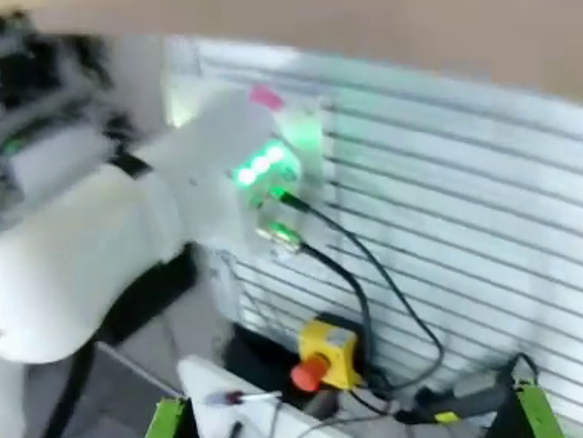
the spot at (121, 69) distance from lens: 199.4 cm
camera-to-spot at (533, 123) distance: 45.0 cm
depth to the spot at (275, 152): 61.6 cm
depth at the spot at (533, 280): 52.1 cm
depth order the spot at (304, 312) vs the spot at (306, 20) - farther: the spot at (304, 312)
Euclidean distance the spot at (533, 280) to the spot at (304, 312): 34.0 cm
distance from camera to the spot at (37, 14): 57.9 cm
